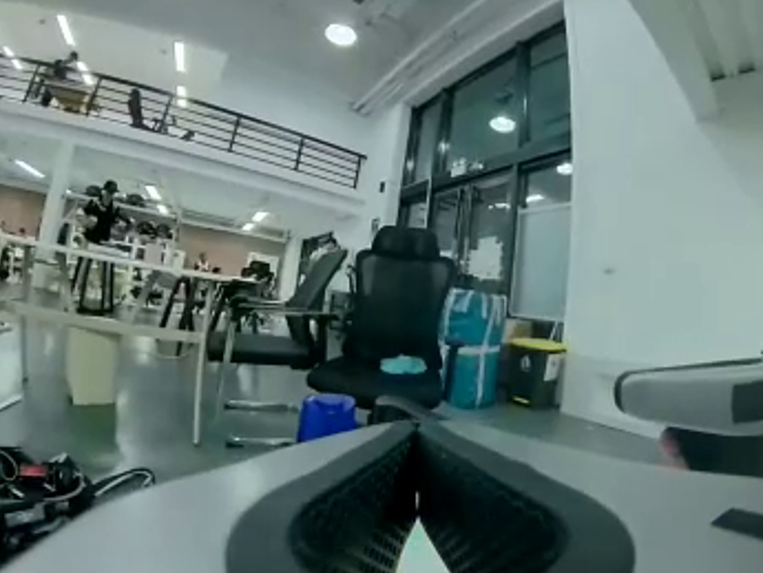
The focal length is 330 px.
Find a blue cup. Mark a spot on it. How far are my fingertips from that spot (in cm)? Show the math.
Where the fingertips would meet: pixel (430, 413), depth ≈ 11.0 cm
Blue cup: pixel (330, 417), depth ≈ 28.7 cm
Ahead = object depth - fingertip depth = 28.7 - 11.0 = 17.7 cm
Right of the fingertips ≈ -7.9 cm
Down from the fingertips ≈ 9.2 cm
Total distance = √(ahead² + right² + down²) = √(17.7² + (-7.9)² + 9.2²) = 21.5 cm
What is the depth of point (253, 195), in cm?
544.5
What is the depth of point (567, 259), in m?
3.16
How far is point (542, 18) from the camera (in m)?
3.53
